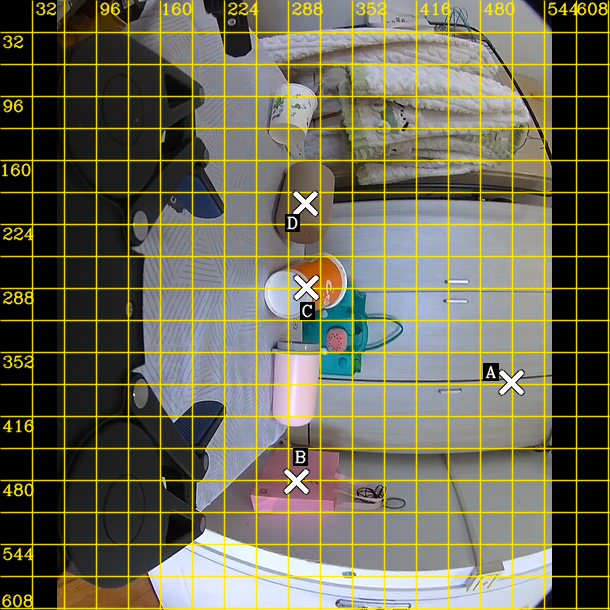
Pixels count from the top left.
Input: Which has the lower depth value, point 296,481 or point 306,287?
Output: Point 306,287
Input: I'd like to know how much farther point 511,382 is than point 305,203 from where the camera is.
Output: Around 20.0 inches
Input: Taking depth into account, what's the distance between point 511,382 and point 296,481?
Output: Around 36.5 inches
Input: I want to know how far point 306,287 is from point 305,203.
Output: Around 4.5 inches
